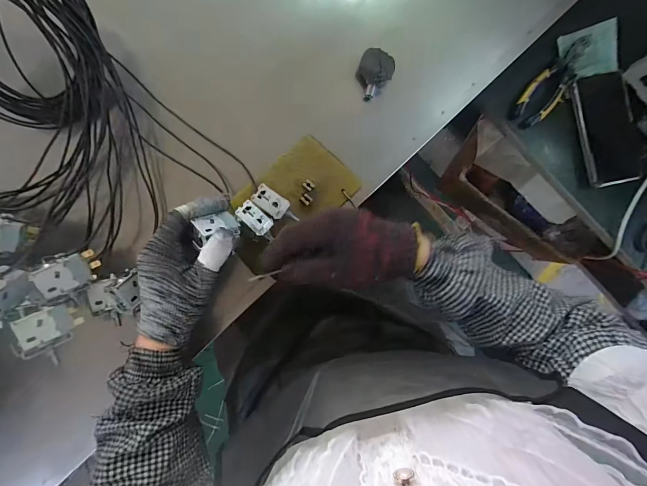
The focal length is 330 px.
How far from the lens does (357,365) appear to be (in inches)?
10.61

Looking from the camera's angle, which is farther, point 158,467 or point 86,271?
point 86,271

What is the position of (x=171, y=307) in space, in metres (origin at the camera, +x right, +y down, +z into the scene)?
(-0.144, 0.061, 0.308)

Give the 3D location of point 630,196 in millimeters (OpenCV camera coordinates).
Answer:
(467, -71, 496)

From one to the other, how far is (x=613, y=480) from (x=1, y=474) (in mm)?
1167

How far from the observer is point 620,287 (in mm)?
612

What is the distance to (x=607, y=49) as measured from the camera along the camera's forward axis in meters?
0.488

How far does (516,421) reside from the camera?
0.649 feet

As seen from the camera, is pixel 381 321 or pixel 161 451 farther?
pixel 381 321

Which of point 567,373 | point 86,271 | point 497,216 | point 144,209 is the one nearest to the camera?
point 567,373

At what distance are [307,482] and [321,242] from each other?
0.186 m

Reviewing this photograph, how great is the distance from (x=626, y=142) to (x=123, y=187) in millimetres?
723

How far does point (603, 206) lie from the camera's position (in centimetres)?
50.6

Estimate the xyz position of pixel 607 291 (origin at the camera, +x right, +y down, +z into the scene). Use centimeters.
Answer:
(59.5, 10.2, 68.4)

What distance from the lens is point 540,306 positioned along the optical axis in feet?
1.007

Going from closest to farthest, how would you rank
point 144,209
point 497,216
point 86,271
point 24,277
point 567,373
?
point 567,373 → point 24,277 → point 86,271 → point 144,209 → point 497,216

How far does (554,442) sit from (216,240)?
0.283 metres

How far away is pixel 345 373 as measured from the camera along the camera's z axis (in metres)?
0.260

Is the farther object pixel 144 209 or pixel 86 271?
pixel 144 209

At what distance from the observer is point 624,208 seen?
500 millimetres

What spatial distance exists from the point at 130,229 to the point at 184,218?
131 millimetres

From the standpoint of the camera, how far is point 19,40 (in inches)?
13.97

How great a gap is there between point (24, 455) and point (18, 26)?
38.22 inches
